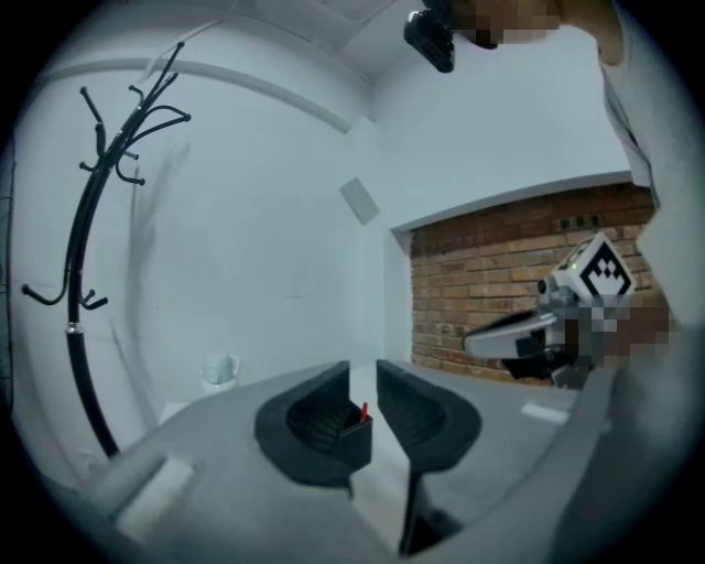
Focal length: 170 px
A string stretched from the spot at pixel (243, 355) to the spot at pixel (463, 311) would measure 86.3cm.
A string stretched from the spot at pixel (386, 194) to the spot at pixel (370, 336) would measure 71.7cm.
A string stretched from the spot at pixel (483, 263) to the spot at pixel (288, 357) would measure 86.0cm.
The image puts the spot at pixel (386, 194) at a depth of 79.4cm.
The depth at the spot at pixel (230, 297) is 46.8cm.
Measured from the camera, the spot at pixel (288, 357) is 57.3cm away.
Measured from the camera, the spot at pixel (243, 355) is 47.4cm away.
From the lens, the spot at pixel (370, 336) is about 76.7cm away.
